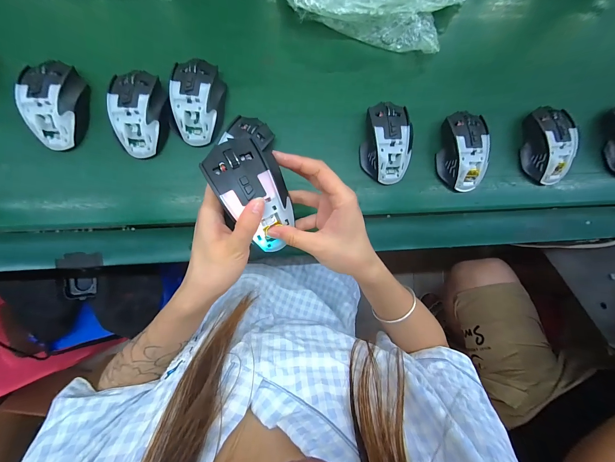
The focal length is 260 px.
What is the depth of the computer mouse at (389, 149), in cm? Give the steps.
Endpoints: (395, 104), (379, 182)
Real size ≈ 11.7 cm
Size in the image = sqrt((395 - 379)^2 + (182 - 104)^2) = 80 px
Distance from the camera = focal length * real size / size in the image = 260 * 11.7 / 80 = 38.0 cm
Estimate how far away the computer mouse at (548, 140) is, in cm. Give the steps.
Endpoints: (548, 106), (548, 185)
Real size ≈ 12.0 cm
Size in the image = 185 - 106 = 79 px
Distance from the camera = focal length * real size / size in the image = 260 * 12.0 / 79 = 39.5 cm
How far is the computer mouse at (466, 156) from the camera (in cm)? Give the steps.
Endpoints: (471, 113), (455, 191)
Real size ≈ 11.9 cm
Size in the image = sqrt((471 - 455)^2 + (191 - 113)^2) = 80 px
Distance from the camera = focal length * real size / size in the image = 260 * 11.9 / 80 = 38.7 cm
